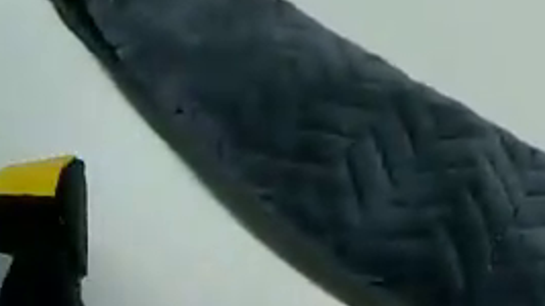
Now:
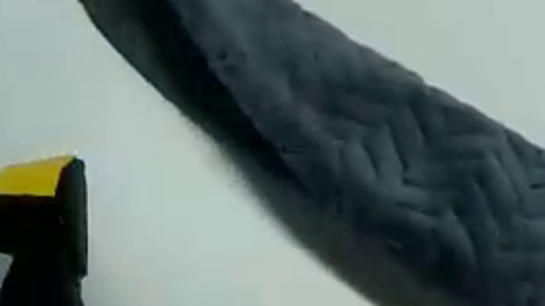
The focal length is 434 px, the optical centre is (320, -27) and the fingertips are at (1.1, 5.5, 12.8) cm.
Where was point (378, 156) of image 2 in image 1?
[361, 169]
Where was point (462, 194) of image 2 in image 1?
[453, 208]
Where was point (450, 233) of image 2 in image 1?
[439, 253]
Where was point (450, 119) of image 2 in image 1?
[439, 121]
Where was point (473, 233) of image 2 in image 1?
[464, 251]
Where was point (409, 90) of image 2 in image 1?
[393, 90]
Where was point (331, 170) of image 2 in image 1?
[314, 177]
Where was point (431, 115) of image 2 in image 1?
[419, 117]
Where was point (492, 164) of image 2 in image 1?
[485, 170]
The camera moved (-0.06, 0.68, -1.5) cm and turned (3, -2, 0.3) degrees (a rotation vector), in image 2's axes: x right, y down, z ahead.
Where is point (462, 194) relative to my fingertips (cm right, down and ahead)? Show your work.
Same point in image 1: (453, 208)
Lens distortion: noticeable, but triangulation still works here
Without the rotation = (453, 208) rotated by (-3, 2, -0.3) degrees = (476, 240)
Parallax in y = 240 − 194 = 46 px
Pixels from centre = 240 − (-27) = 267 px
Depth = (focal length × move down − pixels from centre × move ahead) ÷ parallax = (434 × 0.68 − 267 × (-1.5)) ÷ 46 = (295.12 − (-400.5)) ÷ 46 = 695.62 ÷ 46 = 15.1 cm
Right of the camera ≈ 5.7 cm
Down from the camera ≈ 8.9 cm
Offset = (right, down, depth) − fingertips = (5.7, 8.9, 15.1) − (1.1, 5.5, 12.8) = (4.6, 3.4, 2.3) cm
Between the fingers? no
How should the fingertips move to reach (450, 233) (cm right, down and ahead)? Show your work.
Same point in image 1: (439, 253)
Lens distortion: too large to triangulate
Depth ≈ 13.9 cm
Right of the camera ≈ 4.9 cm
Down from the camera ≈ 9.9 cm
Offset = (right, down, depth) − fingertips = (4.9, 9.9, 13.9) − (1.1, 5.5, 12.8) = (3.8, 4.4, 1.1) cm
Between the fingers? no
